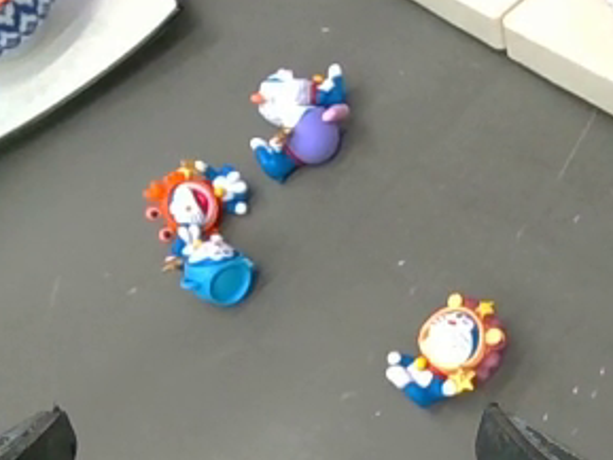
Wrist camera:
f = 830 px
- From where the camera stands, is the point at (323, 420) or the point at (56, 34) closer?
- the point at (323, 420)
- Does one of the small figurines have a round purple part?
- Yes, one of the figurines has a round purple part.
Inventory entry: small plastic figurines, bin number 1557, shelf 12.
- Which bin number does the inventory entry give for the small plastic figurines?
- The entry gives bin number 1557.
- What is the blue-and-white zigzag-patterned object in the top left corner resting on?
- A white tray or plate
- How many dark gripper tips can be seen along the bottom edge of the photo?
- Two dark gripper tips can be seen.
